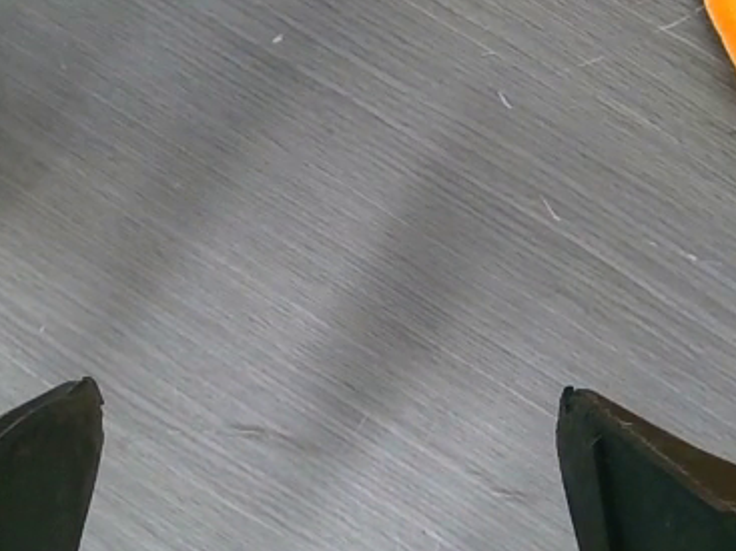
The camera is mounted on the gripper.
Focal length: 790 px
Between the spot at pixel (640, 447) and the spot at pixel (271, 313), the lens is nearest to the spot at pixel (640, 447).
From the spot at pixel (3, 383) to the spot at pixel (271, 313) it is 12.1 centimeters.
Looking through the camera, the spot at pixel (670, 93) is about 32.1 centimeters away.
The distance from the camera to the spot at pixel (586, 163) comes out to 32.2 centimeters.
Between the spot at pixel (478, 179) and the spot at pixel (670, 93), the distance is 8.4 centimeters.
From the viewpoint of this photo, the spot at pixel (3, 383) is 32.9 centimeters away.
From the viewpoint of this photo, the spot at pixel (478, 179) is 32.3 centimeters away.
